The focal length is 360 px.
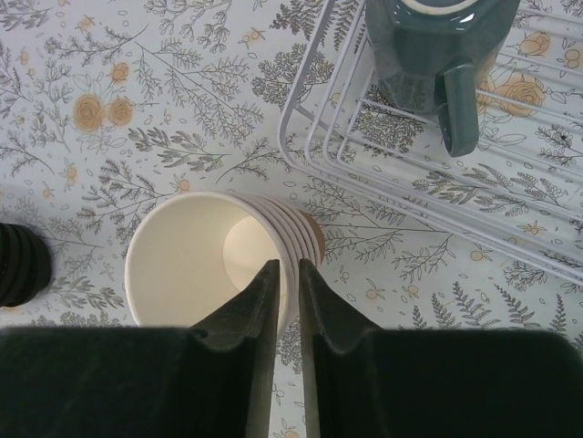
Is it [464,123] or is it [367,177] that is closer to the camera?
[464,123]

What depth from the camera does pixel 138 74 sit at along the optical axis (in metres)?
0.353

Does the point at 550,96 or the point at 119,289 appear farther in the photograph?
the point at 119,289

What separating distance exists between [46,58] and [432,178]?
415 mm

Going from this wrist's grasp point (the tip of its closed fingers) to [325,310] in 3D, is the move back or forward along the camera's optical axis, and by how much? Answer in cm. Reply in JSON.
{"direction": "back", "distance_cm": 5.8}

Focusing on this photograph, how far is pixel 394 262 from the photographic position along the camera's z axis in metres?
0.297

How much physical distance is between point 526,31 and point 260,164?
229 mm

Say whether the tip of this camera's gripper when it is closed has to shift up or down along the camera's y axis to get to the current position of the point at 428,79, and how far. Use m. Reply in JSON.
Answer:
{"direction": "up", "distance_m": 0.099}

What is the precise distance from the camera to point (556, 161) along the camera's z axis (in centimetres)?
26.2

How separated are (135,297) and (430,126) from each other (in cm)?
24.4

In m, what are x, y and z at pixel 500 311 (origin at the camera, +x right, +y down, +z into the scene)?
(0.164, 0.069, 0.278)

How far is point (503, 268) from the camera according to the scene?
10.85 inches

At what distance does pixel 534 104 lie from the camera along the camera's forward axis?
0.865 feet

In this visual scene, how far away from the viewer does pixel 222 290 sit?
221 millimetres

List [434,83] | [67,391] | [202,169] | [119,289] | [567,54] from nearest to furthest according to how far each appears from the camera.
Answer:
[67,391] → [434,83] → [567,54] → [202,169] → [119,289]

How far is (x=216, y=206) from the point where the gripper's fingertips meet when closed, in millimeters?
70

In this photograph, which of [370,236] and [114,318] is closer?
[370,236]

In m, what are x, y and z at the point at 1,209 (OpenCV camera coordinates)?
(-0.339, -0.016, 0.412)

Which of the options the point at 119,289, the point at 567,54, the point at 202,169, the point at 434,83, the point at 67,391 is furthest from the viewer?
the point at 119,289

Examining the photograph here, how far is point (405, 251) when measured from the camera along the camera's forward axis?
0.966 feet

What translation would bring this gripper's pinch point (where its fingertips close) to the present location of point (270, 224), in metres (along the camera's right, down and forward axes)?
(-0.008, -0.019, 0.009)

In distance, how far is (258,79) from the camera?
320 mm

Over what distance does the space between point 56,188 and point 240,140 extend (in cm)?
22.3

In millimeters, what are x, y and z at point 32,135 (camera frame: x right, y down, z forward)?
(-289, -97, 394)

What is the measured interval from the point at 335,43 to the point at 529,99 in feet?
0.514

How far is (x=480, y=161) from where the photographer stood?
0.275 m

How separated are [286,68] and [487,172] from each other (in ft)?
0.614
